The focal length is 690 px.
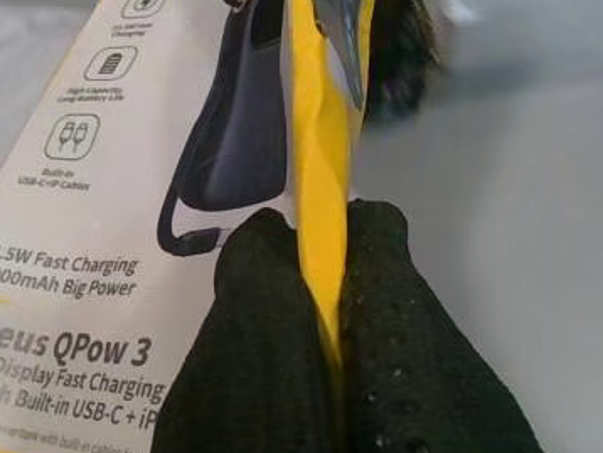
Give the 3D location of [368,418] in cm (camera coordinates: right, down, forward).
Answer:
(0.6, 1.7, 6.2)

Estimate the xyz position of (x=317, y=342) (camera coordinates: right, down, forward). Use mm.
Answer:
(1, 11, 69)

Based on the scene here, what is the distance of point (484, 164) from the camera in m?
0.248

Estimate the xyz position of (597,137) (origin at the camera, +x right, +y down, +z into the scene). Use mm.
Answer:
(105, -32, 251)

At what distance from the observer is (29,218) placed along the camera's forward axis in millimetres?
146

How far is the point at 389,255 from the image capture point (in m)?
0.076

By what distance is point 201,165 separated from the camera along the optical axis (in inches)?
5.36

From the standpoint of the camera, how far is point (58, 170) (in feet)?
0.499

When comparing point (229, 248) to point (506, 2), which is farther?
point (506, 2)

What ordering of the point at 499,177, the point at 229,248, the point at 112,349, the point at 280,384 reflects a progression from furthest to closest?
the point at 499,177 > the point at 112,349 > the point at 229,248 > the point at 280,384

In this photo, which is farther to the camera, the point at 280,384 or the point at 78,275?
the point at 78,275

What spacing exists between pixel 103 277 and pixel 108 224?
13mm

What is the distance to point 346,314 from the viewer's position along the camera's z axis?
7.2 cm

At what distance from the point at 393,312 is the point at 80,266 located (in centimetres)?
8.6

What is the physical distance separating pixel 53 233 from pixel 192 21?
6.1 cm

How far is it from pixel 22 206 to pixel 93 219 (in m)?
0.020

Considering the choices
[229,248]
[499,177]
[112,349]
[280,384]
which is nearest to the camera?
[280,384]

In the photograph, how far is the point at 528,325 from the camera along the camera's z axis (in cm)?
19.3

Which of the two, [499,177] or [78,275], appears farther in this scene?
[499,177]

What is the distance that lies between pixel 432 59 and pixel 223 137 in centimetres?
16.5

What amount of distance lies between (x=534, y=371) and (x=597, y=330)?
0.073 feet

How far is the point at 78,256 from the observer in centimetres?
13.7

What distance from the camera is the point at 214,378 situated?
2.55 inches
